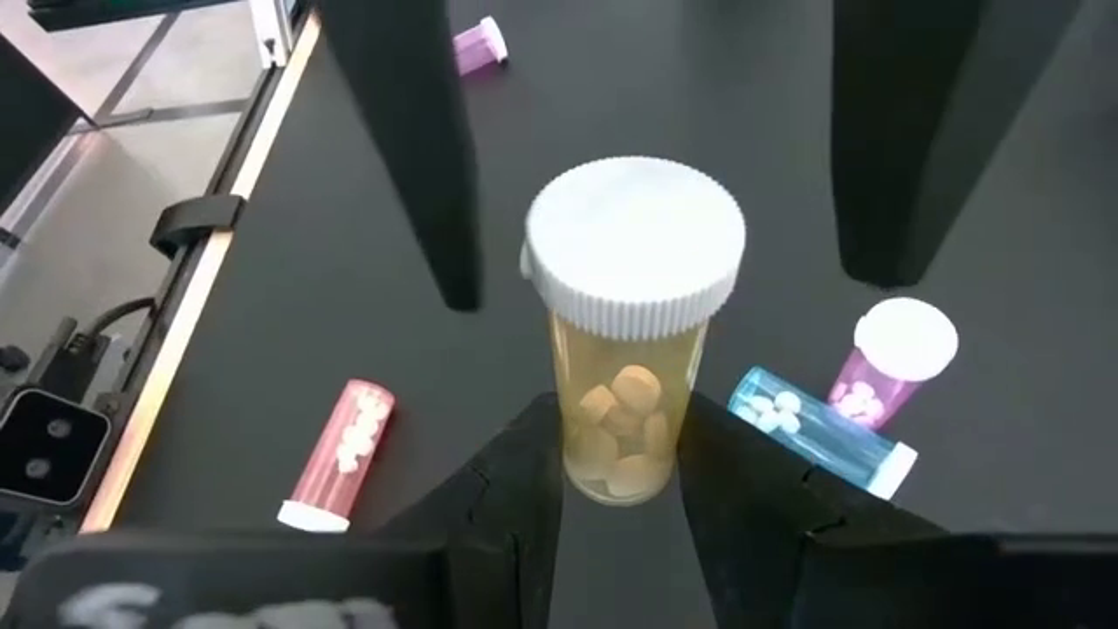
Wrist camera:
[request] How far should the jaws open to grab the white ribbed cap at x=634, y=243? [millimeters] A rough figure will do.
[reply] My estimate is 27 mm.
[request] the depth at the pink bottle at x=317, y=509? [millimeters] A rough figure will do.
[reply] Approximately 222 mm.
[request] Guess how far the white ribbed cap at x=634, y=243 is from the lens. [millimeters] A rough figure will do.
[reply] 71 mm or so.
